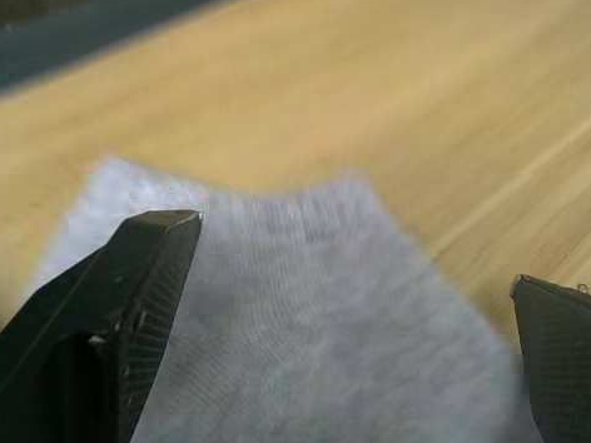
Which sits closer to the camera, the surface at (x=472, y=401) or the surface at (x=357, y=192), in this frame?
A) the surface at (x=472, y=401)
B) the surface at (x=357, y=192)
A) the surface at (x=472, y=401)
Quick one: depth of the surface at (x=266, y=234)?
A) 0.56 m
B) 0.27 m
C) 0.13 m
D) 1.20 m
C) 0.13 m
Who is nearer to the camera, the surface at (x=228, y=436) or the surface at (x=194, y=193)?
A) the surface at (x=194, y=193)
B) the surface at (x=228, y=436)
B) the surface at (x=228, y=436)
